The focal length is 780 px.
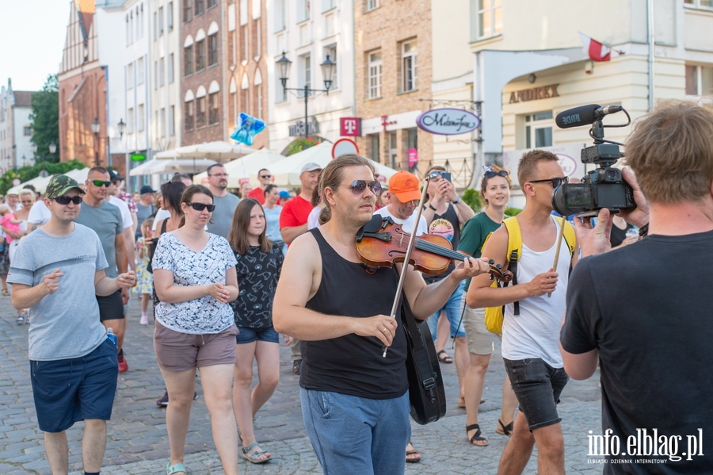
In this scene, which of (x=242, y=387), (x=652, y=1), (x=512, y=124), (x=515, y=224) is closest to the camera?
(x=515, y=224)

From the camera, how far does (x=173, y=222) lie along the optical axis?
22.8 ft

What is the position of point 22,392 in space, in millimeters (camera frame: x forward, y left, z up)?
(7535, 3230, -1494)

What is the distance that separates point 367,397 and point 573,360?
105 centimetres

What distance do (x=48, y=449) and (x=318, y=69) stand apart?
25.1 meters

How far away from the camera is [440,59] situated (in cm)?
2191

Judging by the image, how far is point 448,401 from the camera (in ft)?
23.3

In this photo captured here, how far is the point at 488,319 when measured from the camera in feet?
15.3

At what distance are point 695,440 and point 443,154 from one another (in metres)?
20.1

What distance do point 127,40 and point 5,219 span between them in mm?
42258

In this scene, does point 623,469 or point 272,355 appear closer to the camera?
point 623,469

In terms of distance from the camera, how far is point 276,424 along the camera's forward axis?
250 inches

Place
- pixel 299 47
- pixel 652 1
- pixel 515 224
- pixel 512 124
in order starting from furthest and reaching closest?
1. pixel 299 47
2. pixel 512 124
3. pixel 652 1
4. pixel 515 224

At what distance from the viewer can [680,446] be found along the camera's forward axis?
2.16m

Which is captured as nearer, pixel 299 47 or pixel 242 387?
pixel 242 387

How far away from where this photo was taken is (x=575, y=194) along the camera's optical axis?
2631 millimetres

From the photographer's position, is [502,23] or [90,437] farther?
[502,23]

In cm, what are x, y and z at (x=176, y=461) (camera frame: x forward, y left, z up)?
(510, 118, -146)

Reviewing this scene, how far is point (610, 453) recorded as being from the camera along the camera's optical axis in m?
2.35

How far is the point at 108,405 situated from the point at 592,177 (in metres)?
3.24

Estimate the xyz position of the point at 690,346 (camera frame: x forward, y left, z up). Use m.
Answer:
(2.12, -0.91, -0.30)

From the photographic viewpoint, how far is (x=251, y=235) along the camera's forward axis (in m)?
5.89

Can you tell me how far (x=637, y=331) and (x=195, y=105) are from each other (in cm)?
4043
